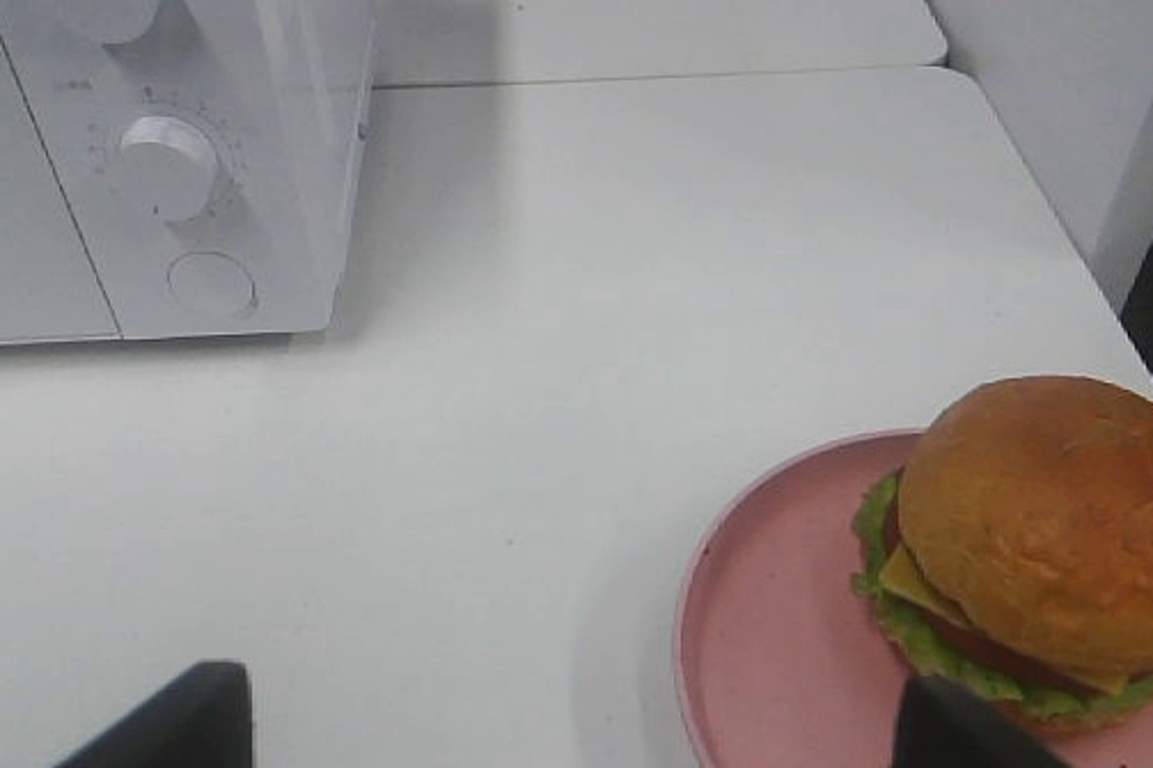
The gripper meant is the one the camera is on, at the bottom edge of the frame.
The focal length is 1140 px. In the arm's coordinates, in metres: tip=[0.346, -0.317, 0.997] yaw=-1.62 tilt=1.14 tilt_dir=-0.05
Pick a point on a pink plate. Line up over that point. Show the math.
Pink plate: pixel (789, 677)
Where the gripper would land: below the image
Error right in the image ≈ 0.078 m
Error up in the image ≈ 0.162 m
Image right, in the arm's axes = (cos(yaw), sin(yaw)) = (cos(-1.62), sin(-1.62)) = (-0.049, -0.999)
Image up, in the arm's axes = (-sin(yaw), cos(yaw)) = (0.999, -0.049)
Move = error right × image right + error up × image up = 0.078 × (-0.049, -0.999) + 0.162 × (0.999, -0.049) = (0.158, -0.086) m
Target = tip + move = (0.346, -0.317) + (0.158, -0.086) = (0.504, -0.403) m
Distance to move = √(0.158² + (-0.086)²) = 0.180 m
Lined up before moving (within 0.02 m)? 0.180 ≥ 0.02, so no
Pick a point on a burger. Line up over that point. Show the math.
Burger: pixel (1053, 544)
Where the gripper would land: below the image
Error right in the image ≈ 0.142 m
Error up in the image ≈ 0.152 m
Image right, in the arm's axes = (cos(yaw), sin(yaw)) = (cos(-1.62), sin(-1.62)) = (-0.049, -0.999)
Image up, in the arm's axes = (-sin(yaw), cos(yaw)) = (0.999, -0.049)
Move = error right × image right + error up × image up = 0.142 × (-0.049, -0.999) + 0.152 × (0.999, -0.049) = (0.145, -0.149) m
Target = tip + move = (0.346, -0.317) + (0.145, -0.149) = (0.491, -0.466) m
Distance to move = √(0.145² + (-0.149)²) = 0.208 m
Lined up before moving (within 0.02 m)? 0.208 ≥ 0.02, so no
